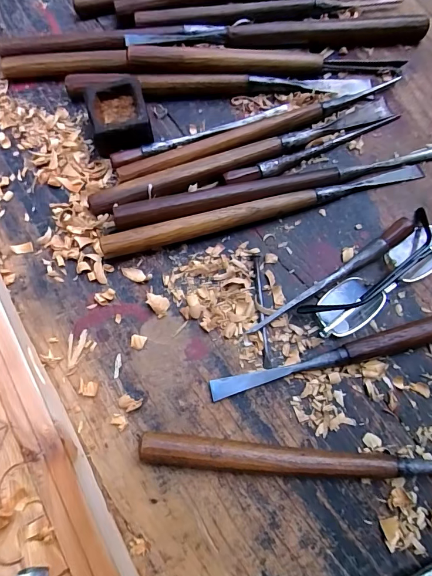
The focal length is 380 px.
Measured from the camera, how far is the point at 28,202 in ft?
0.977

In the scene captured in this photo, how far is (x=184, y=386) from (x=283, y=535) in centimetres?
10.9

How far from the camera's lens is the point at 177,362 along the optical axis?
263 millimetres

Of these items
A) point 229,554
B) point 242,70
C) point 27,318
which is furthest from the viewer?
point 242,70

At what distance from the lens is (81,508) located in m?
0.215

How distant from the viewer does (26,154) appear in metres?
0.309

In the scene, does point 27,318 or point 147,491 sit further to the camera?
point 27,318

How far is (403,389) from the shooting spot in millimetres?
257

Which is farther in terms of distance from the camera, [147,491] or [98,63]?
[98,63]

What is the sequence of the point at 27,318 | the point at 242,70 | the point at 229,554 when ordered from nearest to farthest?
the point at 229,554
the point at 27,318
the point at 242,70

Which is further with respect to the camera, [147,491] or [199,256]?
[199,256]

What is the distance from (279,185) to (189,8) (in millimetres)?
186

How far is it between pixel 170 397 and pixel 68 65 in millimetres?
286

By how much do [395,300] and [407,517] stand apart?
139 mm

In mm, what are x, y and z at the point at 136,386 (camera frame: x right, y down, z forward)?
(-54, 67, 258)

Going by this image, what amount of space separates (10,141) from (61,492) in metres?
0.268

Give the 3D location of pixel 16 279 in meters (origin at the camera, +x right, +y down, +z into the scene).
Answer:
(-0.147, -0.006, 0.279)

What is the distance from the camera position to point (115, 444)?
0.248 m

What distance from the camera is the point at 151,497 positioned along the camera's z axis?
0.239 m

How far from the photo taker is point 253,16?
329 mm

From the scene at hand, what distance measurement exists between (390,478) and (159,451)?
0.479 feet

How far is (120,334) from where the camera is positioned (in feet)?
0.881

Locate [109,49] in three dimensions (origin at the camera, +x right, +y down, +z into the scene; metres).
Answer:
(-0.090, -0.203, 0.323)
